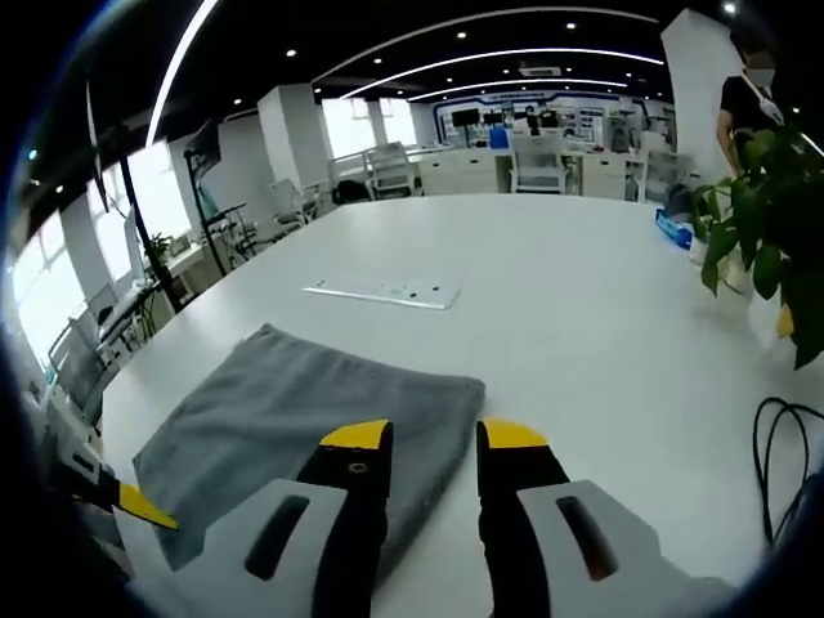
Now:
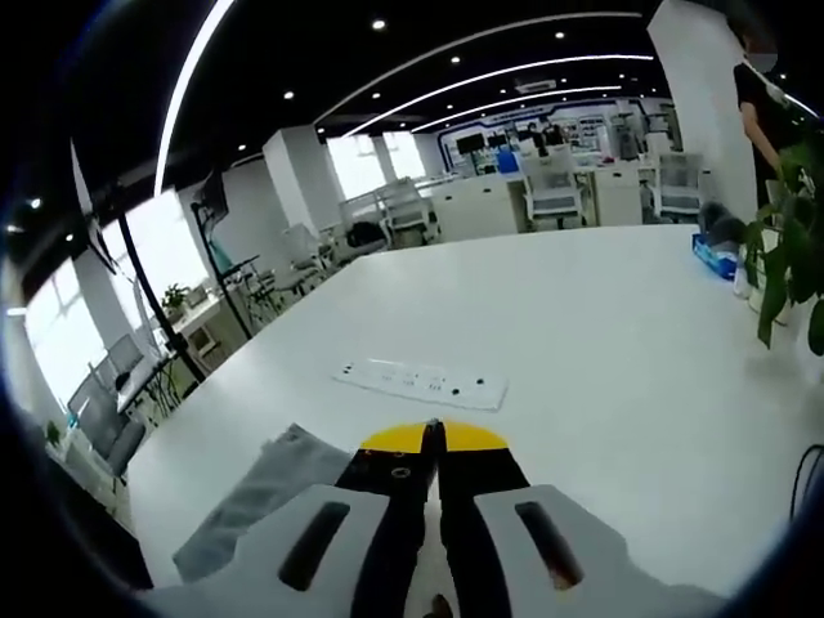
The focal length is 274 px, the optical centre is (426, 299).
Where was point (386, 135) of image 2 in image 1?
[382, 101]
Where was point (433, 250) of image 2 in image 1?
[414, 202]
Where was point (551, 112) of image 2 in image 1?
[551, 98]
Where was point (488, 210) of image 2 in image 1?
[473, 180]
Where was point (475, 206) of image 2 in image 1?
[461, 175]
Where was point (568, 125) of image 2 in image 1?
[566, 113]
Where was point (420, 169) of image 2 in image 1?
[412, 137]
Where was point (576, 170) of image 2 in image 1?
[564, 153]
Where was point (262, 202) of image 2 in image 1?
[251, 157]
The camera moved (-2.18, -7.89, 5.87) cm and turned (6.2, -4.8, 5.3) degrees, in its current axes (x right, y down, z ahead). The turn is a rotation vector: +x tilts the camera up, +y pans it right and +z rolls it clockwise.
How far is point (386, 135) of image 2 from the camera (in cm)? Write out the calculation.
In image 1: (382, 101)
Lens distortion: too large to triangulate
Depth by eye ≈ 583.4 cm
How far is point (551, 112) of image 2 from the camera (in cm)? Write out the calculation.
In image 1: (551, 98)
Lens distortion: too large to triangulate
Depth by eye ≈ 500.2 cm
